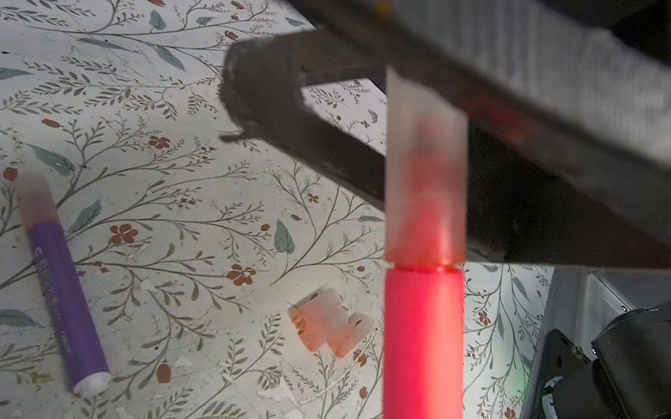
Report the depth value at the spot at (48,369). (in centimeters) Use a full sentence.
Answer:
Looking through the camera, the spot at (48,369) is about 23.0 centimeters away.
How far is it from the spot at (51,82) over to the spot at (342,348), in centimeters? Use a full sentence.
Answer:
The direct distance between the spot at (51,82) and the spot at (342,348) works out to 28.2 centimeters.
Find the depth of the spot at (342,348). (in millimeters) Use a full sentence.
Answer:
Relative to the camera, the spot at (342,348) sits at a depth of 293 millimeters.
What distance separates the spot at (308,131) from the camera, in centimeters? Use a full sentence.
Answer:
The distance between the lens and the spot at (308,131) is 9.3 centimeters.
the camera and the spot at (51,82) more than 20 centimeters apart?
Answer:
yes
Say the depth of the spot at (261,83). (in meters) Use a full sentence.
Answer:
The depth of the spot at (261,83) is 0.091 meters.
